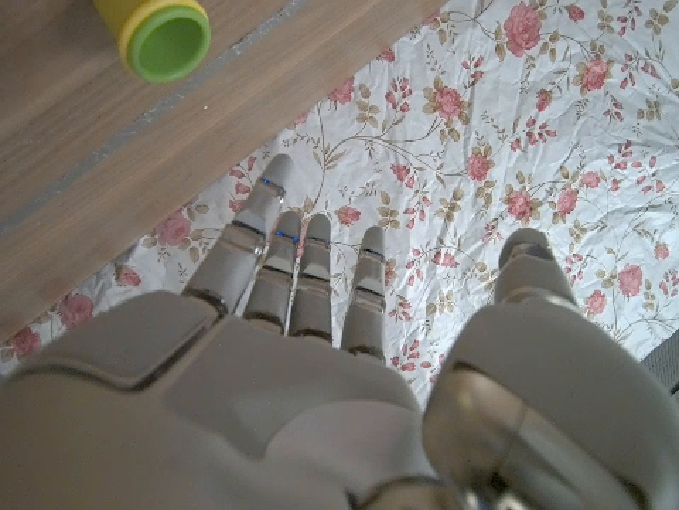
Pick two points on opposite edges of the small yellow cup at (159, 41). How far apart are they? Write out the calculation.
Real span ≈ 5.0 cm
Opposite edges: (118, 41), (210, 41)
Span in pixels = 210 - 118 = 92 px
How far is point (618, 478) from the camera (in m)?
0.042
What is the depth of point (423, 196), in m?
0.602
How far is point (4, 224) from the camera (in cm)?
27.4
